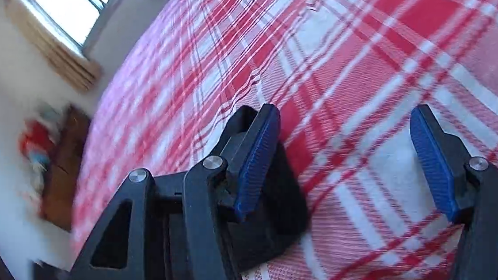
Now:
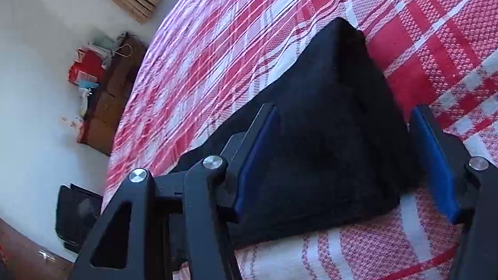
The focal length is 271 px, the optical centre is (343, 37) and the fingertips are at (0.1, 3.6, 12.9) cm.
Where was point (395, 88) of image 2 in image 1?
[291, 156]
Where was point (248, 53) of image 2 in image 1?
[186, 129]
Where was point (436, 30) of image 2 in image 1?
[316, 108]
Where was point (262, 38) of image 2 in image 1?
[196, 116]
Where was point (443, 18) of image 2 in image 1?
[321, 98]
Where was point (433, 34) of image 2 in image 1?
[314, 112]
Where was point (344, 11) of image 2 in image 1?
[255, 93]
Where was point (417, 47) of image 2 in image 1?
[304, 123]
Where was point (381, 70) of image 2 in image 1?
[282, 142]
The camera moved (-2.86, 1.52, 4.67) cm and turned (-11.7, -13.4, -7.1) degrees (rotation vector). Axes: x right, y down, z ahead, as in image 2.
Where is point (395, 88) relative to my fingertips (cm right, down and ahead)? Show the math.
Same point in image 1: (291, 156)
Lens distortion: too large to triangulate
Estimated depth ≈ 14.0 cm
Right of the camera = (x - centre x) * depth / focal length = (395 - 343) * 14.0 / 271 = 2.7 cm
Down from the camera = (y - centre y) * depth / focal length = (88 - 37) * 14.0 / 271 = 2.6 cm
From the fingertips = (right, down, depth) - fingertips = (2.7, 2.6, 14.0) - (0.1, 3.6, 12.9) = (2.6, -1.0, 1.1) cm
Between the fingers? maybe
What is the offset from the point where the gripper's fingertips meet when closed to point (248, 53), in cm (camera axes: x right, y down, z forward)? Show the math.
Same point in image 1: (186, 129)
Lens distortion: too large to triangulate
Estimated depth ≈ 35.5 cm
Right of the camera ≈ -13.0 cm
Down from the camera ≈ 2.3 cm
From the fingertips = (right, down, depth) - fingertips = (-13.0, 2.3, 35.5) - (0.1, 3.6, 12.9) = (-13.1, -1.3, 22.6) cm
Between the fingers? no
